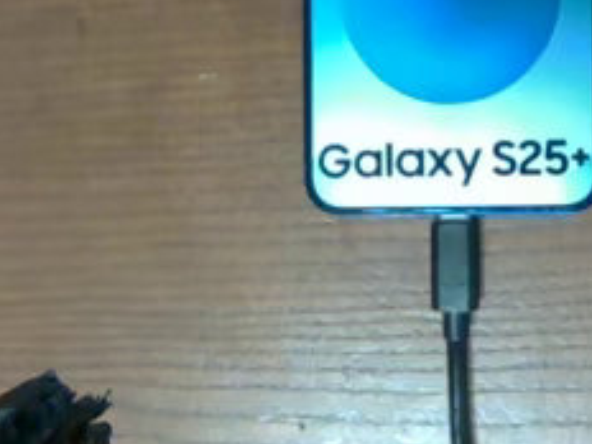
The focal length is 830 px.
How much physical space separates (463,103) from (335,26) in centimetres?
3.7

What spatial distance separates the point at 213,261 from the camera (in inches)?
9.05

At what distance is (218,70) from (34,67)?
0.052 metres

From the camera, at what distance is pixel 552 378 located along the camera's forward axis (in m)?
0.205

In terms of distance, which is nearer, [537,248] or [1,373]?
[537,248]

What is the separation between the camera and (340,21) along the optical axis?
203mm

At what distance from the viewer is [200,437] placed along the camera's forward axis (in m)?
0.234

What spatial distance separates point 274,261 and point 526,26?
8.9cm

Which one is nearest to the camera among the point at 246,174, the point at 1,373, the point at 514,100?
the point at 514,100

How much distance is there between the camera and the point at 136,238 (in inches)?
9.28

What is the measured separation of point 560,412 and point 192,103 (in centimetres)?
12.5

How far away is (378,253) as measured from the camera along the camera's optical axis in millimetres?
217

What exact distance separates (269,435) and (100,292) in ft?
0.194

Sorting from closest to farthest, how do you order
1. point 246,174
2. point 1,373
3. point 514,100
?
point 514,100 → point 246,174 → point 1,373

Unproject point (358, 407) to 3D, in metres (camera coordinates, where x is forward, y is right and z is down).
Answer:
(0.221, 0.017, 0.048)

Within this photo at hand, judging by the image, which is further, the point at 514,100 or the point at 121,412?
the point at 121,412

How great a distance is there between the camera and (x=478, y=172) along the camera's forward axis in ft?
0.645

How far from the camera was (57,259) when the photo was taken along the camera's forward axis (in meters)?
0.243

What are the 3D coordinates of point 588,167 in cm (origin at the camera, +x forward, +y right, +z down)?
(18.9, 6.9, -1.3)

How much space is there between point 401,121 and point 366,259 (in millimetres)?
39

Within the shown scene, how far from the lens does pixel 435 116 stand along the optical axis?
0.651ft

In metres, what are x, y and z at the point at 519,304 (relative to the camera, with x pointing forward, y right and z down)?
(0.207, 0.057, 0.021)
